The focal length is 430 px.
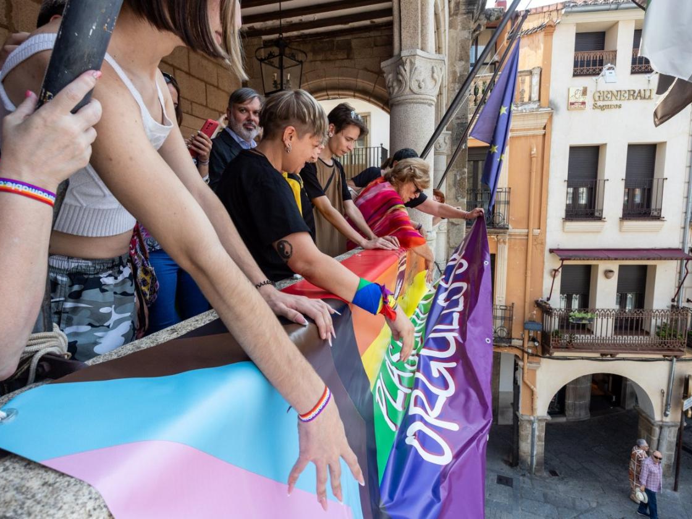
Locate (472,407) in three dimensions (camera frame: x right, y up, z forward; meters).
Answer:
(0.60, -0.70, 2.00)

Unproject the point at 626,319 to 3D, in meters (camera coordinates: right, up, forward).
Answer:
(8.09, -1.72, 12.16)

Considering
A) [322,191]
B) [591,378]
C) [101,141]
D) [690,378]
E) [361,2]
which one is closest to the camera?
[101,141]

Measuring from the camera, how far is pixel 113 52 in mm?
891

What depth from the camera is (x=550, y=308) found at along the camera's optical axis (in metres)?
11.8

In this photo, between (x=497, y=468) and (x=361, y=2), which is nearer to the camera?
(x=361, y=2)

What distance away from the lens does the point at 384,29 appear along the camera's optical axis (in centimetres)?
672

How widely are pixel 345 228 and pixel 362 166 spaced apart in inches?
475

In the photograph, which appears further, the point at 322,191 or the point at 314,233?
the point at 322,191

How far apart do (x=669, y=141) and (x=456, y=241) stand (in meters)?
7.77

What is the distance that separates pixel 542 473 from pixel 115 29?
12.7 m

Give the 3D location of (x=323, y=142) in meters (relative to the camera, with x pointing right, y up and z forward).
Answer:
(-0.10, 0.52, 1.89)

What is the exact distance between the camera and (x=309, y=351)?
1084 mm

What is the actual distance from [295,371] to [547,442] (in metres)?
13.7

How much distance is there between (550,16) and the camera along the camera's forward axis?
38.5 ft

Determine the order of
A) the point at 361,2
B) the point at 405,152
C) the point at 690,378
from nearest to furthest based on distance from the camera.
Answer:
the point at 405,152
the point at 361,2
the point at 690,378

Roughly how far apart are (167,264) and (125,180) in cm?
158

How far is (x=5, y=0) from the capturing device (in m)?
2.99

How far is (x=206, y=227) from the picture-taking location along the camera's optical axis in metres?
0.81

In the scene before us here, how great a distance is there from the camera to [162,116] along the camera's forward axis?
45.7 inches

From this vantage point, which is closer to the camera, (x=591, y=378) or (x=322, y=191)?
(x=322, y=191)

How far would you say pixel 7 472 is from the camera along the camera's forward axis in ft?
1.74

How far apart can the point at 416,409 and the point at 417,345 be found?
567 millimetres
